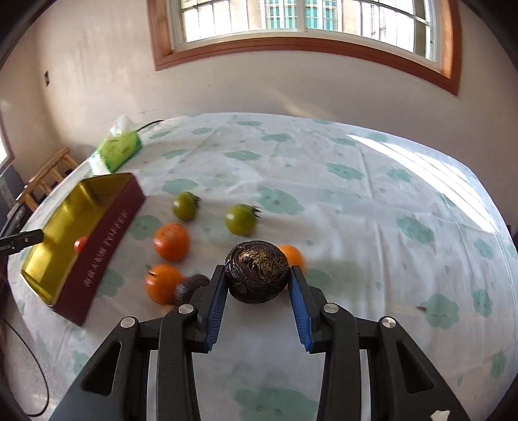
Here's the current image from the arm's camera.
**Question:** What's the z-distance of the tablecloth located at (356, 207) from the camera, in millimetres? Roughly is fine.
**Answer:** 252

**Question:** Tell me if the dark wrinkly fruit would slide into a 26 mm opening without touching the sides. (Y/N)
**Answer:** N

